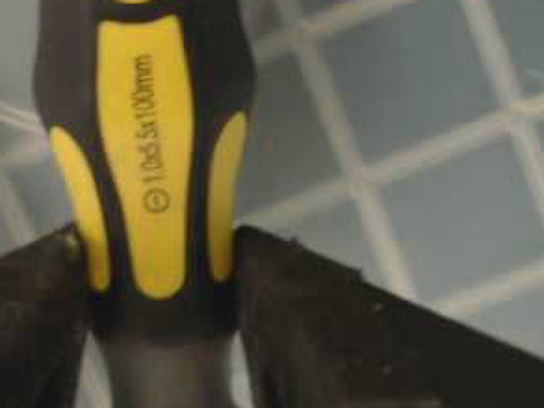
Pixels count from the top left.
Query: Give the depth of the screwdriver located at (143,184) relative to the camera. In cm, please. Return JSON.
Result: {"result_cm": 13.6}
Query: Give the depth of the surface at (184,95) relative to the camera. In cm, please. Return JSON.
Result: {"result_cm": 13.2}
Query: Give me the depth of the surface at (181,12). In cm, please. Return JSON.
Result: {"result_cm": 12.8}
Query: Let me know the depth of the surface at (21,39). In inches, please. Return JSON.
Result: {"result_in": 7.2}
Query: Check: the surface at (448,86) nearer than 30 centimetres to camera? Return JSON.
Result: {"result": true}
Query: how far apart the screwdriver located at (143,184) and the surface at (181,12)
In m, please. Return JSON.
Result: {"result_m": 0.020}
